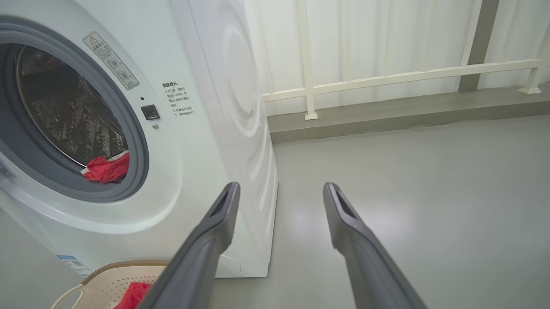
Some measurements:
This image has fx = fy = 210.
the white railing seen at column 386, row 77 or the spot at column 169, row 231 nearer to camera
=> spot at column 169, row 231
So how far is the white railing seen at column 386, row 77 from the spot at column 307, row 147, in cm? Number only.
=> 59.2
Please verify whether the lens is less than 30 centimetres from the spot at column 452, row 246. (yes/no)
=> No.
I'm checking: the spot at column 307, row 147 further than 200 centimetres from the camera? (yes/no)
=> No.
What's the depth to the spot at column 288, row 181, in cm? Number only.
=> 92.9
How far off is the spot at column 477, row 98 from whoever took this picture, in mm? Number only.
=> 1112
